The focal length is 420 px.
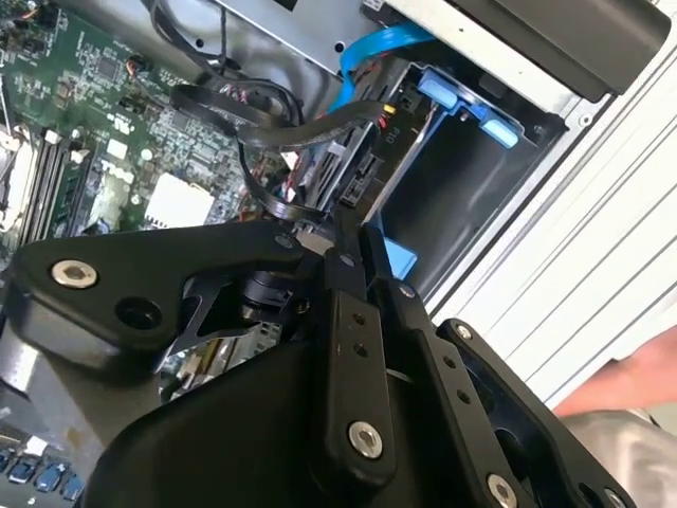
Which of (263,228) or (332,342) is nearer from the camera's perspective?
(332,342)

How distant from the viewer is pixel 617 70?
15.3cm

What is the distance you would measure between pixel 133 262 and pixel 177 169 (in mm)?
274

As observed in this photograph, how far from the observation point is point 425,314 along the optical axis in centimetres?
11.8

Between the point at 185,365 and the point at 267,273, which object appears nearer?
the point at 267,273

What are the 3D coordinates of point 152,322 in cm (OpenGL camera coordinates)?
(-3.2, -1.2, -7.3)

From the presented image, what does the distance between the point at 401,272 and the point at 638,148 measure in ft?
0.81

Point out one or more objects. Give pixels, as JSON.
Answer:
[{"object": "black disk wire", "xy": [270, 132]}]

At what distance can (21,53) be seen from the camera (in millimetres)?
297

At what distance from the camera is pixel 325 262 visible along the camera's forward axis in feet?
0.39

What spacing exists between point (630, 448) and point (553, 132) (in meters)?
0.66

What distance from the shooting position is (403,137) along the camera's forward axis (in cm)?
18.7

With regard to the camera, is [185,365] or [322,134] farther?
[185,365]

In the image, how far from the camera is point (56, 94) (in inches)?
12.16

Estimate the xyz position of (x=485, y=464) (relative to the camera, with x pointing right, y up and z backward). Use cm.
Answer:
(2.5, -3.6, -7.0)

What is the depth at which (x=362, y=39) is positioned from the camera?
16.2 centimetres

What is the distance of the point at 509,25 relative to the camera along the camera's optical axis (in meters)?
0.15

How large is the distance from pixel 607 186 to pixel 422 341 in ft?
1.05
